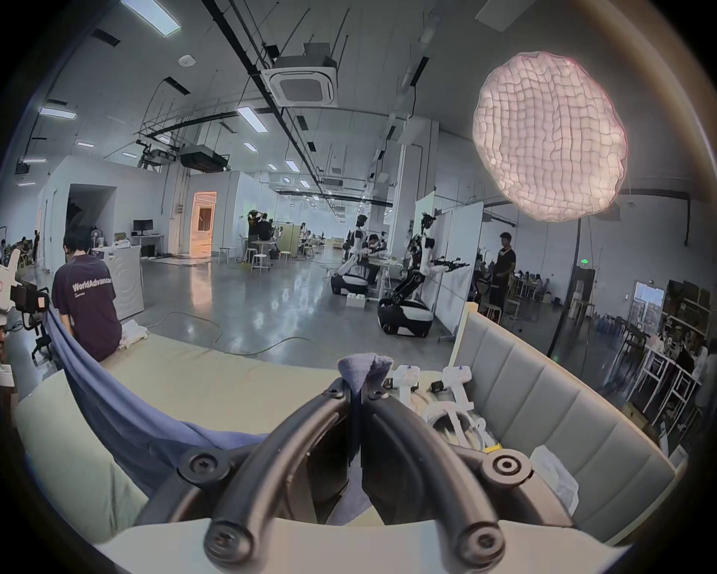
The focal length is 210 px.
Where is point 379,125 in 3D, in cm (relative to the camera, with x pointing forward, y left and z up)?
(512.7, -62.0, 485.0)

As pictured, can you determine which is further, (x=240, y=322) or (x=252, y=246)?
(x=252, y=246)

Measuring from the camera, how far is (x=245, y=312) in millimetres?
2572

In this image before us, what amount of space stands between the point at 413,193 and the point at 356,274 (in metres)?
2.96

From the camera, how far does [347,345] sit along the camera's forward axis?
219.4cm

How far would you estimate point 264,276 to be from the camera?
457.7 centimetres

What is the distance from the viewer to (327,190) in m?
6.63

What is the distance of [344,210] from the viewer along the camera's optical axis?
6.47 meters

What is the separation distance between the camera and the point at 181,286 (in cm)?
302.1

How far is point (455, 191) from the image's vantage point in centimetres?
609.3

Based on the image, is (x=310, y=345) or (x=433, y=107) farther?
(x=433, y=107)

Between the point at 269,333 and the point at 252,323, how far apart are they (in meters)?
0.35

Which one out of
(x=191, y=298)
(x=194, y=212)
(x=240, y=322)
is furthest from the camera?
(x=194, y=212)

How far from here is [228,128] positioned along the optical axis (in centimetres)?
434.8

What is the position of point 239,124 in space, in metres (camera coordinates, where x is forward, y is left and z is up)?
(4.362, 3.522, 4.800)

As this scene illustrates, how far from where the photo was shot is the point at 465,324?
0.93 metres

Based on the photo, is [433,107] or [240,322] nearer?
[240,322]

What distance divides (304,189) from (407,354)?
649.7 centimetres

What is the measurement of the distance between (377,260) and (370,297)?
704mm

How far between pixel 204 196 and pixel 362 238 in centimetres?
599.3

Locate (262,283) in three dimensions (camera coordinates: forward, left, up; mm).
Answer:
(4047, 1959, 81)

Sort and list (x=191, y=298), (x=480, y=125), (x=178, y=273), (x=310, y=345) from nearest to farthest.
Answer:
(x=480, y=125) → (x=310, y=345) → (x=191, y=298) → (x=178, y=273)

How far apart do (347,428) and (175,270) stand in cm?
596.9
